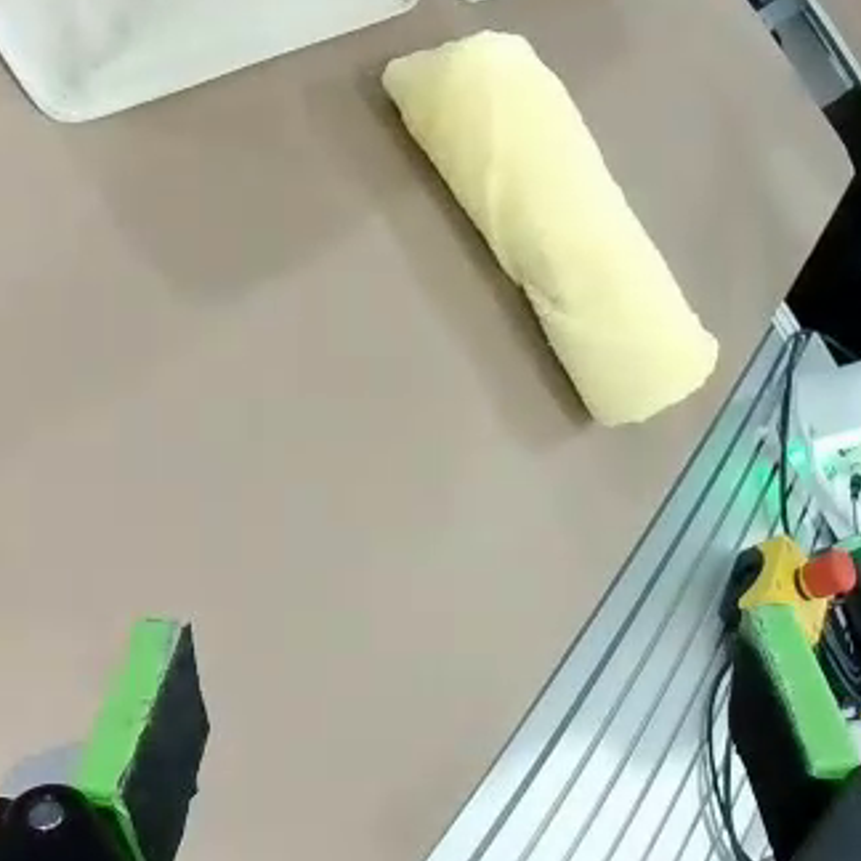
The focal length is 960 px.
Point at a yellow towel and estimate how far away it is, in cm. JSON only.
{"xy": [487, 110], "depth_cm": 46.5}
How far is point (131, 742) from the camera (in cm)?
10.7
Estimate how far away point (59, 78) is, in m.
0.351
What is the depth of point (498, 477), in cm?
45.2
